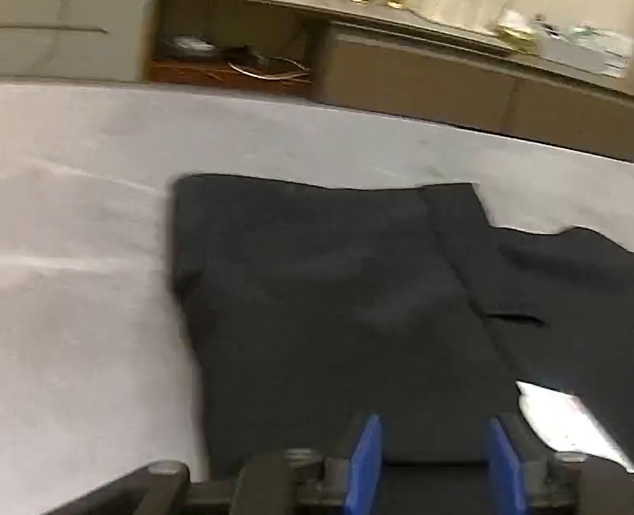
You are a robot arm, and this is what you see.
### What's the camera depth reading for pixel [291, 78]?
166.2cm.

### Depth comparison between pixel [601, 493] and pixel [169, 2]: which is farther?
Pixel [169, 2].

### Where in the image can you see a long low cabinet? If it isn't there, say 'None'.
[297, 45]

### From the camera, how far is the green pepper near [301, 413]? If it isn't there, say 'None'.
None

